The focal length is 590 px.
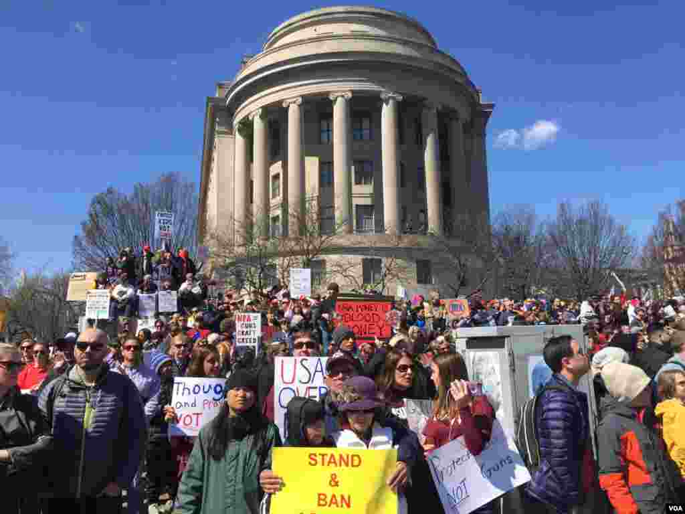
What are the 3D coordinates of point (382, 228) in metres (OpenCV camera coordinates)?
(3.52, -2.47, 51.25)

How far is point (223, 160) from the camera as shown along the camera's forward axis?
58.6m

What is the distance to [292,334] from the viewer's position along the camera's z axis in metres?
15.4

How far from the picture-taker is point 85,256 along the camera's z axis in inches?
2082

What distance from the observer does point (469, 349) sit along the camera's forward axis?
870 centimetres

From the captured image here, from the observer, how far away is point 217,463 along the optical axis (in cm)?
448

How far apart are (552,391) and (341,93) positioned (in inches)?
1897

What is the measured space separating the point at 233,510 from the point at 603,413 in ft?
9.85

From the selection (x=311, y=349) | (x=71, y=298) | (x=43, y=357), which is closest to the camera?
(x=311, y=349)

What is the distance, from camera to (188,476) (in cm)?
450

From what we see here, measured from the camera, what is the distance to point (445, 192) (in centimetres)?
5709

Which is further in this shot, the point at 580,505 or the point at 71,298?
the point at 71,298

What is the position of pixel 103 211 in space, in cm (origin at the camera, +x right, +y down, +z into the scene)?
(-2152, -412, 5306)

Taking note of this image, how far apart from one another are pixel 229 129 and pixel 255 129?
8.15 m

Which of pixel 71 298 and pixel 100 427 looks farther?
pixel 71 298

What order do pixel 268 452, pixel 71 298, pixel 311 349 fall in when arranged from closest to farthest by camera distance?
pixel 268 452 → pixel 311 349 → pixel 71 298

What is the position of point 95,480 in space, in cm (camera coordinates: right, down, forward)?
(-214, 194, 511)

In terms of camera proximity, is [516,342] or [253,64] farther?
[253,64]

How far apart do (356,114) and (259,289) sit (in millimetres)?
27194

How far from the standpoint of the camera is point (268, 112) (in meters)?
53.8

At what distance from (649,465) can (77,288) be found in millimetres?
24461

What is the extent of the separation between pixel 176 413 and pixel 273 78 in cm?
4854

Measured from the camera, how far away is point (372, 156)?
176ft
